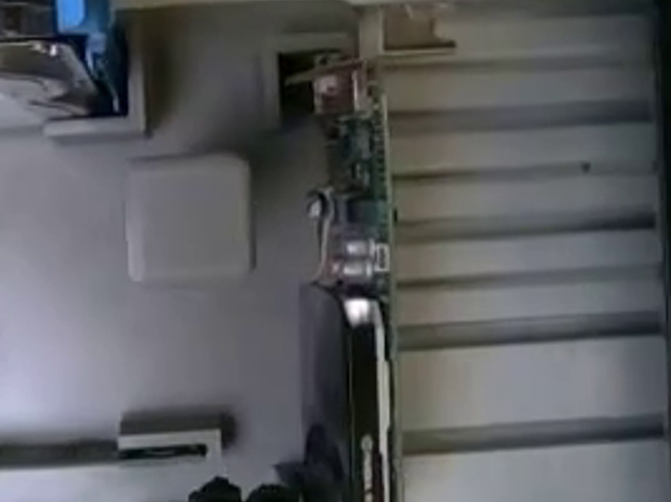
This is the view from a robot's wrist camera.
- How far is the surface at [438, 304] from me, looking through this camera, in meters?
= 0.377
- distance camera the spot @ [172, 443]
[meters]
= 0.332
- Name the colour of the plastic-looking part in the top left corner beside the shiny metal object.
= The part in the top left corner is blue.
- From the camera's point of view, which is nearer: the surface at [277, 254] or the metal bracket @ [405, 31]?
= metal bracket @ [405, 31]
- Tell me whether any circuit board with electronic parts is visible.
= Yes, a circuit board with electronic parts is visible near the middle.
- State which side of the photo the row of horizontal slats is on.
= The right side
